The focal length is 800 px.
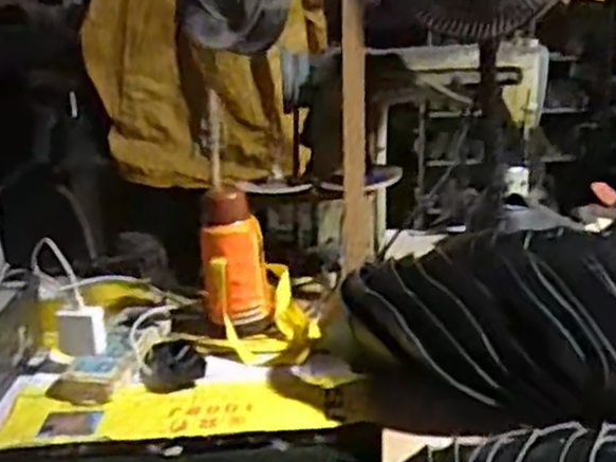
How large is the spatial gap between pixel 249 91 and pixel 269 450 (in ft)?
5.145

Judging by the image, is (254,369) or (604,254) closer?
(604,254)

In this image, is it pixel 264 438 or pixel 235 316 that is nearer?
pixel 264 438

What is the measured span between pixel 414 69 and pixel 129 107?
149.2cm

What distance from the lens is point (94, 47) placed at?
8.382ft

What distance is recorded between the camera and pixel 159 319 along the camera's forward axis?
115.0 cm

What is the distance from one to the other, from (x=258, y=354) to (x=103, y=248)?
171.0 cm

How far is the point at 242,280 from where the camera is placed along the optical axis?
113.3cm

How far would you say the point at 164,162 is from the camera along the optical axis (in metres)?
2.528

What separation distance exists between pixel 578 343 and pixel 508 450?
295 millimetres

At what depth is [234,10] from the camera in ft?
3.593

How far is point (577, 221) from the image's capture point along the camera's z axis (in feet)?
5.187

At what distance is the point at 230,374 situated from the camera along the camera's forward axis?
3.371 feet

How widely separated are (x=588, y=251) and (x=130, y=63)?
2.064m

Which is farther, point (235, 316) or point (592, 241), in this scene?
point (235, 316)

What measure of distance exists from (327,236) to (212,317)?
0.430m

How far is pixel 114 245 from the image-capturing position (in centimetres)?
279.0

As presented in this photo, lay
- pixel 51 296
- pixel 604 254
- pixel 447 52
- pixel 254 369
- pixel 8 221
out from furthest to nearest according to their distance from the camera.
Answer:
pixel 8 221 → pixel 447 52 → pixel 51 296 → pixel 254 369 → pixel 604 254

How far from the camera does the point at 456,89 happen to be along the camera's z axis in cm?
140.5

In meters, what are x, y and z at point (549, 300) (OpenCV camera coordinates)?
(0.250, 0.072, 0.820)

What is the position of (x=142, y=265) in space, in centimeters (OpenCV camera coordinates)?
(-58.3, 12.1, 284.3)

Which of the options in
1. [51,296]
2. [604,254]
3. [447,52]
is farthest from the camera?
[447,52]

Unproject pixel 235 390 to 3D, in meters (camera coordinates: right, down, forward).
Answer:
(-0.089, 0.195, 0.992)
